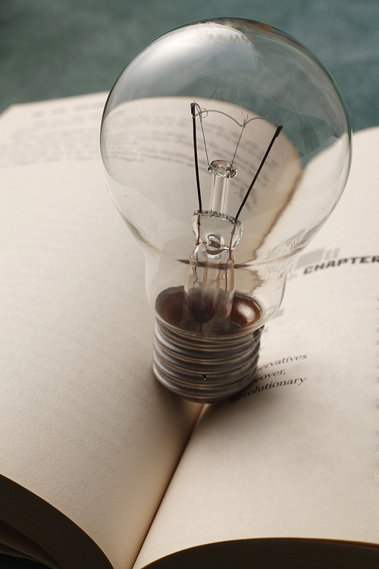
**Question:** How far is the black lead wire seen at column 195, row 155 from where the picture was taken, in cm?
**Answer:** 18.8 cm

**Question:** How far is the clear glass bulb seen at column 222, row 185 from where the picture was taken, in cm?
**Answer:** 18.9 cm

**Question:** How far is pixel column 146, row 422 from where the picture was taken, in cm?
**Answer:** 20.0 cm

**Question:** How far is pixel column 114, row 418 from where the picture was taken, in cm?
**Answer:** 19.7 cm

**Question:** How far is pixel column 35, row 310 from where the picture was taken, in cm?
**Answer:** 21.8 cm

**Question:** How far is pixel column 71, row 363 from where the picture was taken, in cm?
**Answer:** 20.5 cm

